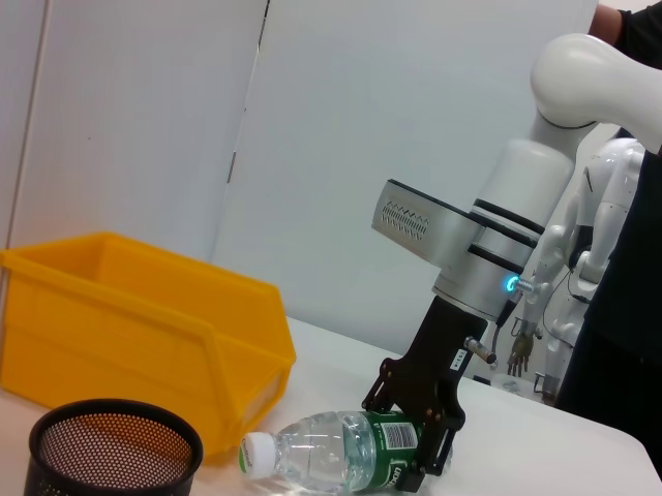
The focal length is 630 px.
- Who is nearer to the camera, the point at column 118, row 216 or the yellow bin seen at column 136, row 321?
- the yellow bin seen at column 136, row 321
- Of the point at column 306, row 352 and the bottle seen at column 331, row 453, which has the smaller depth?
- the bottle seen at column 331, row 453
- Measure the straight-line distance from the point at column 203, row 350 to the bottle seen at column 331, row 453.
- 4.6 inches
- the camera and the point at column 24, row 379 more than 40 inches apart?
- nope
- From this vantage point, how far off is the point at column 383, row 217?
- 20.3 inches
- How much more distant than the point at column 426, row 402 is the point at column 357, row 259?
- 14.3 inches
